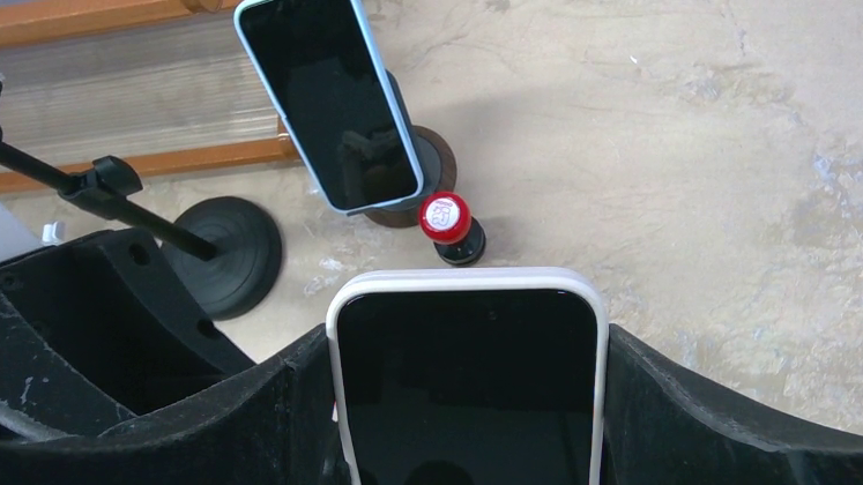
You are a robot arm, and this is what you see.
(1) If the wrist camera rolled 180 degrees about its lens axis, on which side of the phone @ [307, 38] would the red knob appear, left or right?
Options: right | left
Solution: left
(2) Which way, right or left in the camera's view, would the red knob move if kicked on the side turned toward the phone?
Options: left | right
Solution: right
